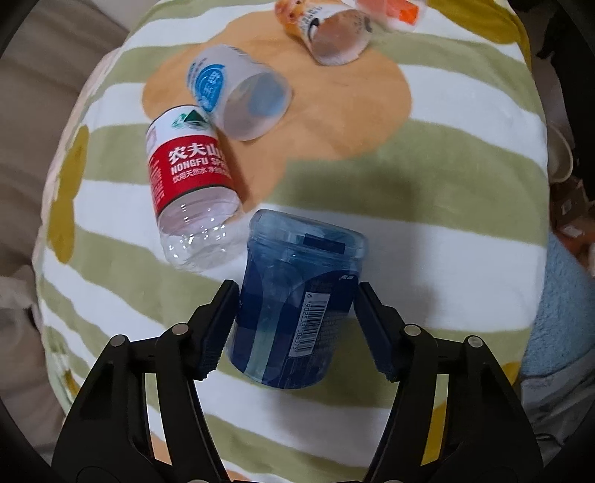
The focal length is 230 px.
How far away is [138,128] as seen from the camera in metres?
0.21

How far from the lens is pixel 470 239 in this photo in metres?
0.12

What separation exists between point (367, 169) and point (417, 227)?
1.98 inches

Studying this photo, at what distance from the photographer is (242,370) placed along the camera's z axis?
0.10 m

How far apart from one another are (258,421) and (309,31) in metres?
0.32

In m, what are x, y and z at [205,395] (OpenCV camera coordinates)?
(-0.086, 0.157, 0.161)

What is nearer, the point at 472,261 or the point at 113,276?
the point at 472,261

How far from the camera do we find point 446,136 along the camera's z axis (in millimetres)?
130

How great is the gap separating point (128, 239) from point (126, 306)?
80 millimetres

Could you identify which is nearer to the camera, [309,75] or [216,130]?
[309,75]

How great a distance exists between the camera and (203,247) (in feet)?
0.54

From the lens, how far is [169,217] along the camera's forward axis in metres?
0.14

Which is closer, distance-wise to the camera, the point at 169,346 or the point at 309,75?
the point at 169,346

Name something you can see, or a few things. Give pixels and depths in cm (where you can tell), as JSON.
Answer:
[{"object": "striped blanket", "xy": [446, 208], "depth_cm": 12.8}, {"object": "dark blue plastic cup", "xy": [294, 304], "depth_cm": 9.1}, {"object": "red-labelled cut bottle cup", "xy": [189, 182], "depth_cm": 13.5}, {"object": "orange-printed cup", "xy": [327, 30]}]

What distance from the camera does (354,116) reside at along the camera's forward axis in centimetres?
14.9

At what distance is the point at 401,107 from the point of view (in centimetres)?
14.0

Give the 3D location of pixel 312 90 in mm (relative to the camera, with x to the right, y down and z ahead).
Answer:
(12, -111, 159)

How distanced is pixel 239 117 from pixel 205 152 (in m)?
0.04
